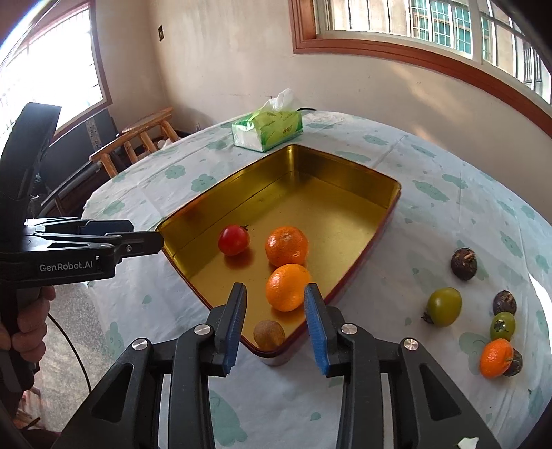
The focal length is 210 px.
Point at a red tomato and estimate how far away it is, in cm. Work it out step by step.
Position in the image: (234, 239)
Edges: (218, 248), (248, 233)
Apparent size = sqrt((248 - 218)**2 + (248 - 233)**2) = 34 px
Physical size ~ 3.4 cm
Depth = focal length * physical size / apparent size = 210 * 3.4 / 34 = 21.0 cm
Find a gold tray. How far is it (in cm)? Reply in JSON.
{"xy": [345, 186], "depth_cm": 28.4}
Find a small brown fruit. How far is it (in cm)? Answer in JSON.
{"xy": [269, 334], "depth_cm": 13.1}
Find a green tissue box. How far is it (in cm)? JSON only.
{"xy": [267, 129], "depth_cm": 37.3}
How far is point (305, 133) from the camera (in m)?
0.452
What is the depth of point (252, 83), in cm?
101.0
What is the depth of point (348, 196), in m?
0.278
